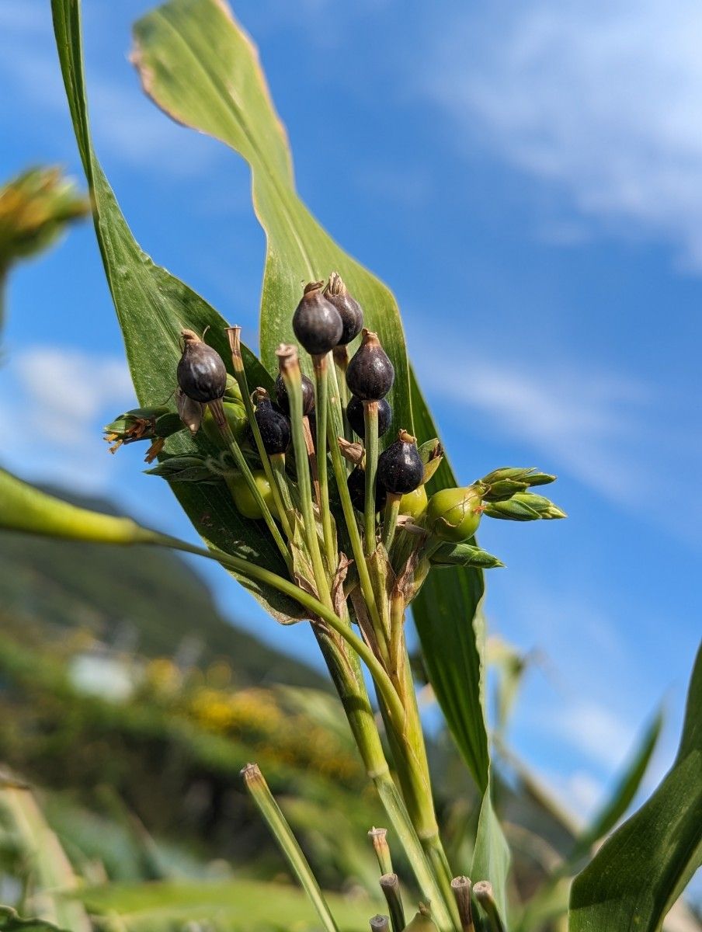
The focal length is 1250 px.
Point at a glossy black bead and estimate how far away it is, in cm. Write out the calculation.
Position in the image: (317, 321)
Edge pixels: (311, 283), (321, 355)
Apparent span = √((321 - 311)² + (355 - 283)²) = 73 px
Actual span ≈ 1.1 cm
Distance from the camera = focal length · actual span / apparent span = 1250 · 1.1 / 73 = 18.8 cm
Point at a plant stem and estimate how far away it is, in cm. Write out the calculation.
Position in the image: (303, 474)
Edge pixels: (292, 349), (329, 607)
Apparent span = √((329 - 292)² + (607 - 349)²) = 261 px
Actual span ≈ 3.9 cm
Distance from the camera = focal length · actual span / apparent span = 1250 · 3.9 / 261 = 18.7 cm
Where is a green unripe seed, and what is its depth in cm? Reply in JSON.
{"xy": [454, 513], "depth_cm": 19.2}
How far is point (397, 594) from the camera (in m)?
0.195
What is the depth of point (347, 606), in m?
0.199
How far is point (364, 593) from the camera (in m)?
0.193
